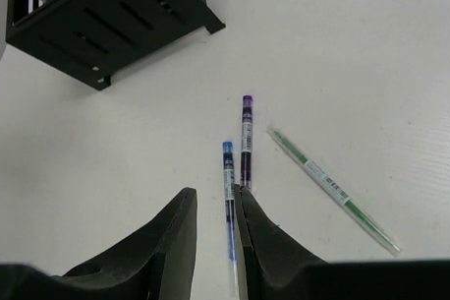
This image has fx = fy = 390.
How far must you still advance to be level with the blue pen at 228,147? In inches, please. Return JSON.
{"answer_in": 6.4}
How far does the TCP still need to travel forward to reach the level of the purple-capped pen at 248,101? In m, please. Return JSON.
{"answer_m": 0.199}
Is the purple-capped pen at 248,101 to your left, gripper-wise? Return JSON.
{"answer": false}
